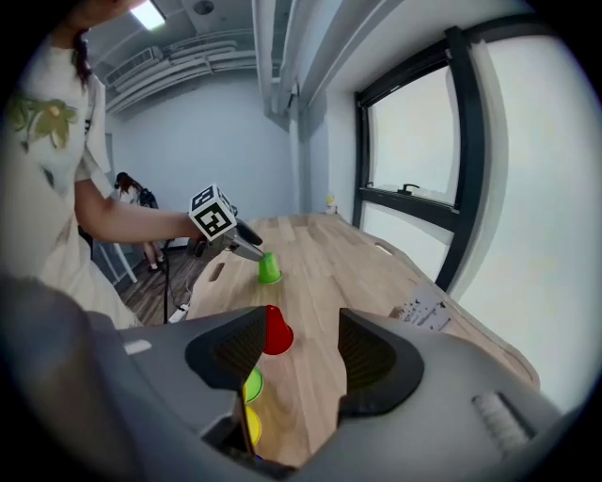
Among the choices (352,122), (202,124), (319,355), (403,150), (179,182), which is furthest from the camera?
(179,182)

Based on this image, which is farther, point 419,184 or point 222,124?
point 222,124

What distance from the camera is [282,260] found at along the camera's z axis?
0.522m

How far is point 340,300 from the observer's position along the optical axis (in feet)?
1.095

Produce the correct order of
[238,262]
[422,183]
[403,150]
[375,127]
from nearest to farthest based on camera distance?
[238,262], [422,183], [403,150], [375,127]

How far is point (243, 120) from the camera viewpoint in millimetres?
1592

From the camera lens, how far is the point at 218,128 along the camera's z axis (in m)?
1.553

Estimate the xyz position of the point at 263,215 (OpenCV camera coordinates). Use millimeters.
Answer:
(-632, -362, 2181)

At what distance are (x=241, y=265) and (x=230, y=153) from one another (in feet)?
6.532

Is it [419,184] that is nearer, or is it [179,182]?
[419,184]

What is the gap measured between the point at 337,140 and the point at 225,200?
1.134 meters

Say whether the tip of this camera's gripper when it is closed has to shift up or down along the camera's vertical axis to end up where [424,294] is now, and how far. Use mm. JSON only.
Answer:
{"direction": "down", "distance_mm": 39}

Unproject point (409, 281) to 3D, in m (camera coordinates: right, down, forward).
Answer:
(0.327, 0.133, 0.368)

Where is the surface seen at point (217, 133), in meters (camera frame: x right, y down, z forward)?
(-1.238, -1.510, 1.578)

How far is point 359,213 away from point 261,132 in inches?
69.68

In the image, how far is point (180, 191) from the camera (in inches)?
68.80

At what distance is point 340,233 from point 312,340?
566 mm

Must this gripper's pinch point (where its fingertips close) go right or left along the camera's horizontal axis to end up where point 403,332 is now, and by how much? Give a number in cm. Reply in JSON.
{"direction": "right", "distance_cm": 5.3}

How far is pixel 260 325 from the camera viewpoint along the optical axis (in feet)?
0.278

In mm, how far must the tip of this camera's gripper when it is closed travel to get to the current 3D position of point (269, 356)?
204

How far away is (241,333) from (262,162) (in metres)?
2.229

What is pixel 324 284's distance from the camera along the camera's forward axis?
392 millimetres

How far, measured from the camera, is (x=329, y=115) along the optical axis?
0.923 metres

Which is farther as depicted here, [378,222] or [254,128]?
[254,128]

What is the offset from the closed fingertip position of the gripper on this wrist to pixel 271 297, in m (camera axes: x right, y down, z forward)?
(-0.078, 0.105, 0.245)

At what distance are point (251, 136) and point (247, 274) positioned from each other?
209.9 centimetres

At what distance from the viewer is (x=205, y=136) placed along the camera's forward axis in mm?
1549
